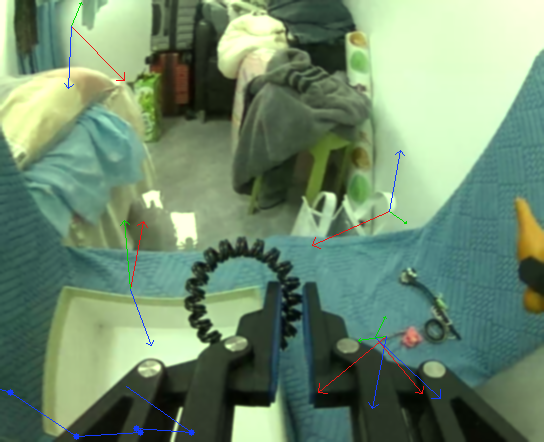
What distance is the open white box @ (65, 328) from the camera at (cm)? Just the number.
24.7
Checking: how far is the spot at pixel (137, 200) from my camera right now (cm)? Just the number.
110.2
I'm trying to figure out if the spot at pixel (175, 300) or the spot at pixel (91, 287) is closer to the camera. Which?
spot at pixel (175, 300)
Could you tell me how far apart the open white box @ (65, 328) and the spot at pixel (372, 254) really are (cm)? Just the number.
51.1
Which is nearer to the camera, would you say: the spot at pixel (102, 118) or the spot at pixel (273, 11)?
spot at pixel (102, 118)
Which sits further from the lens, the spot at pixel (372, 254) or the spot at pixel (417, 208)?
spot at pixel (417, 208)
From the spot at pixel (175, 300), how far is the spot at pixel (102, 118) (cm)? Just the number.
51.3
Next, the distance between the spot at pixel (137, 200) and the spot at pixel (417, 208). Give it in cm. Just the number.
106.0
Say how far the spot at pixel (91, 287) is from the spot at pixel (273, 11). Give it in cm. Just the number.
122.4
